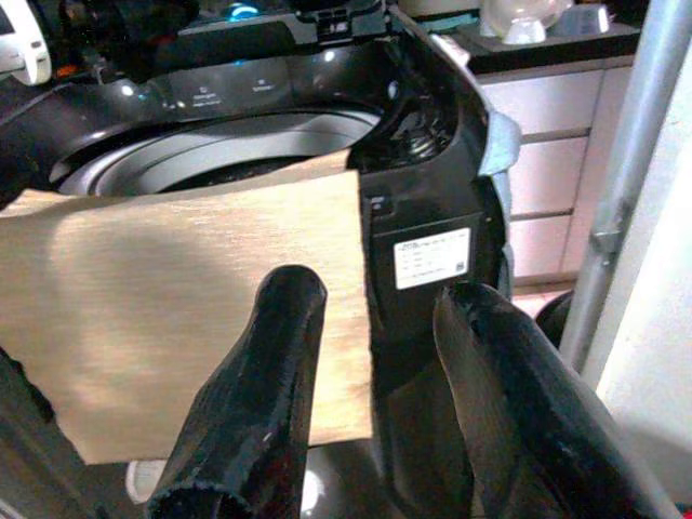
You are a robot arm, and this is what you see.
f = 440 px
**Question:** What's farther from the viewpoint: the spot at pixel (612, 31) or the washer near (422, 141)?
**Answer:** spot at pixel (612, 31)

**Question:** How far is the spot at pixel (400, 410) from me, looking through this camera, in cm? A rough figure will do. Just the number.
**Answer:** 46

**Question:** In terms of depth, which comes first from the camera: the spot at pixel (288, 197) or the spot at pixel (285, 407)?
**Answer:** spot at pixel (285, 407)

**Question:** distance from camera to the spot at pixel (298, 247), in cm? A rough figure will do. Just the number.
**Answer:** 34

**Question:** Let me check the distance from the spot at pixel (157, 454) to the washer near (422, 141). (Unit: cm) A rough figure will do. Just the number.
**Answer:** 39

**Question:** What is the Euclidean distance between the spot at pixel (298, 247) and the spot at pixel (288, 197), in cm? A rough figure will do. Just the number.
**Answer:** 4

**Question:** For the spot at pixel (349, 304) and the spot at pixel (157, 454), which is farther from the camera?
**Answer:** spot at pixel (157, 454)

